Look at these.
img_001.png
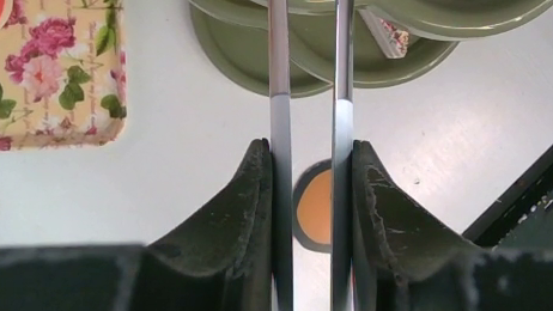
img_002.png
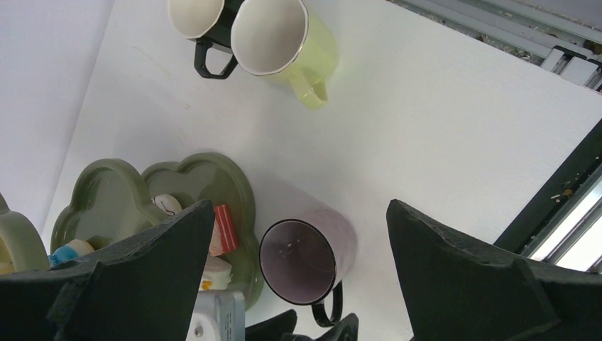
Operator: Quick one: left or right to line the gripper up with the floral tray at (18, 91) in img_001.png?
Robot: Left
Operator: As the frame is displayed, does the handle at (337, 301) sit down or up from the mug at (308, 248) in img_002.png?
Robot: Down
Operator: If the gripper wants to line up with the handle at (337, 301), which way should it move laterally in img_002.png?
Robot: Right
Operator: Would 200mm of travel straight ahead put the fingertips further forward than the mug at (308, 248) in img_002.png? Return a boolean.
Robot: True
